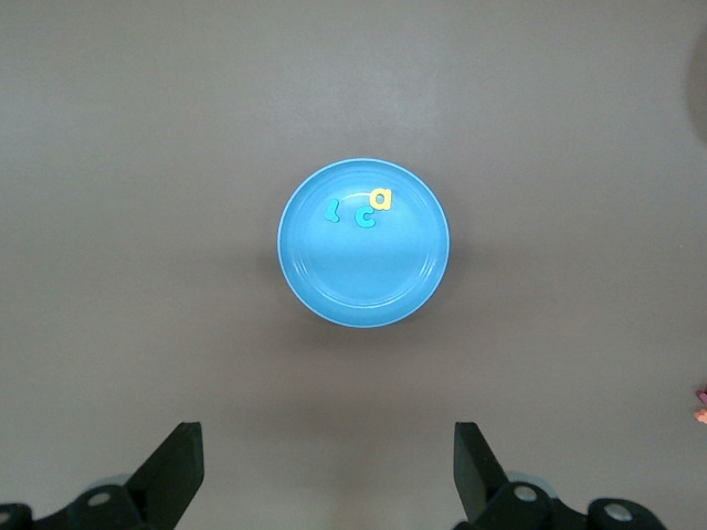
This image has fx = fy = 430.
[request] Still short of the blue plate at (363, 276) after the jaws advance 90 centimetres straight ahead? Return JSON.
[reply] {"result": false}
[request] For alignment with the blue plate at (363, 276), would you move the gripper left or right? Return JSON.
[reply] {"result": "right"}
